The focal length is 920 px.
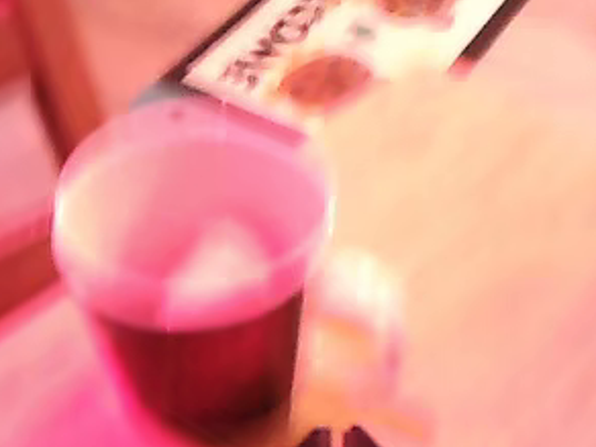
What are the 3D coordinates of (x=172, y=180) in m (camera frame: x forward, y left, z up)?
(0.298, 0.041, 0.014)

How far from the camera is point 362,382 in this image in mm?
315

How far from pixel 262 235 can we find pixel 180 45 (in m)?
1.447

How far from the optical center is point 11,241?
0.518 metres

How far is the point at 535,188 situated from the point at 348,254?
88 millimetres

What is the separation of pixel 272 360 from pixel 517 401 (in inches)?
3.77

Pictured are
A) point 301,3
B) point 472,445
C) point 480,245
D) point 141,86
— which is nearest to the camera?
point 472,445

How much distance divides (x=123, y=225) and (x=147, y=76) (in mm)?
1390

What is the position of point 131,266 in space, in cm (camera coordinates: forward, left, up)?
(30.1, 5.5, -1.4)

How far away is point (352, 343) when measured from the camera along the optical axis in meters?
0.329

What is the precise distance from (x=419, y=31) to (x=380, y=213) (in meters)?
1.403

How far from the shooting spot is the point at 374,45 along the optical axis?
169.0 cm

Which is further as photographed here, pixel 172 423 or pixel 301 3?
pixel 301 3

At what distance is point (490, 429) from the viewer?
11.95 inches

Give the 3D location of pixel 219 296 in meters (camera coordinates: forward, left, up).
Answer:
(0.241, 0.021, -0.019)

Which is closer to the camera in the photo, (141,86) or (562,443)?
(562,443)

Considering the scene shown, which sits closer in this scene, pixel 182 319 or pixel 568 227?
pixel 182 319

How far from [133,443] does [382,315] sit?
100mm

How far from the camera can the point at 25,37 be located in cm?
47.3

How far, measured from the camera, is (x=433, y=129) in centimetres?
41.2

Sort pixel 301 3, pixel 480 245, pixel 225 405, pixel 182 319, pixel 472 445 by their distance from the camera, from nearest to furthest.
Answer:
pixel 182 319
pixel 225 405
pixel 472 445
pixel 480 245
pixel 301 3

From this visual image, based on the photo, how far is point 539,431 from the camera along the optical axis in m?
0.303

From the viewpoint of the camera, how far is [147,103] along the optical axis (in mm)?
1588
